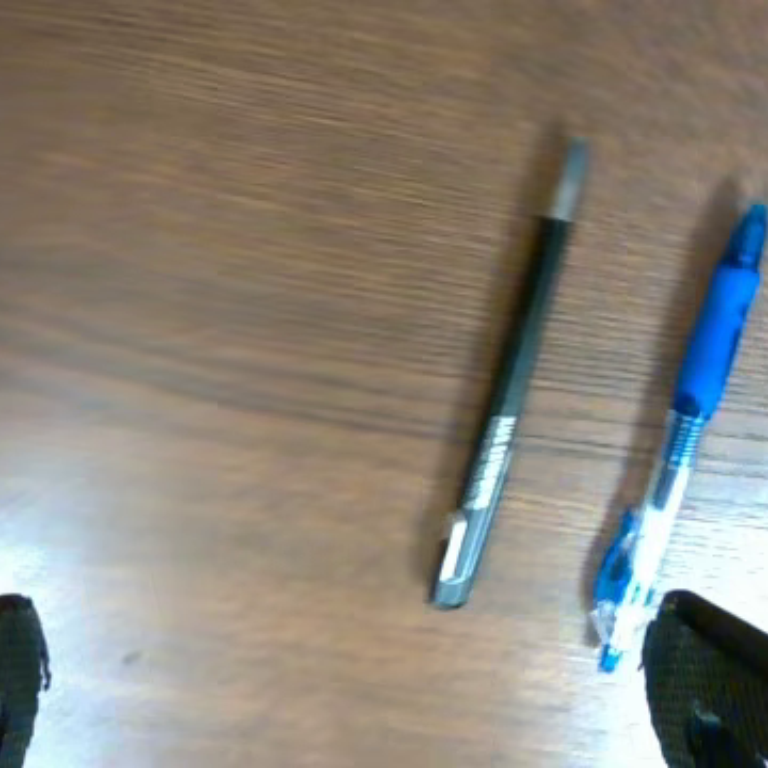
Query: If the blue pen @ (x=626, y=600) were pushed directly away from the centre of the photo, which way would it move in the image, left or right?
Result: Right
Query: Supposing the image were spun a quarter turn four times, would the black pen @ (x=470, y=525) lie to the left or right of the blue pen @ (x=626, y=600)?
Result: Left
